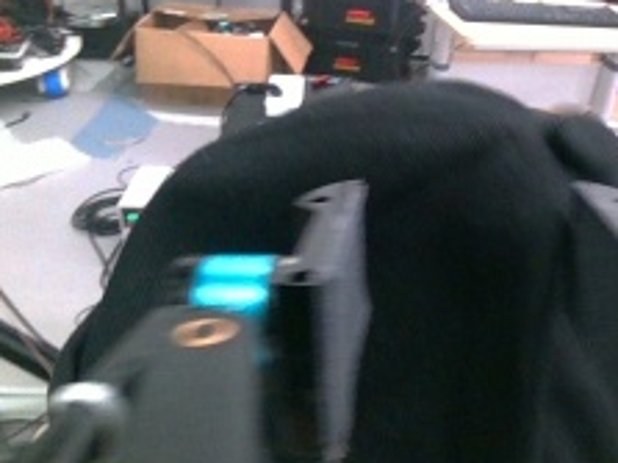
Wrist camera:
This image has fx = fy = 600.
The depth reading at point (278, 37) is 2.39 m.
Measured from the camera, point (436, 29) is 1.65 m away.
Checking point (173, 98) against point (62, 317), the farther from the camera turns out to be point (173, 98).
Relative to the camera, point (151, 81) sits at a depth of 2.43 m.
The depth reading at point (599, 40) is 1.25 m.
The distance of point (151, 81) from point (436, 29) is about 1.23 m.
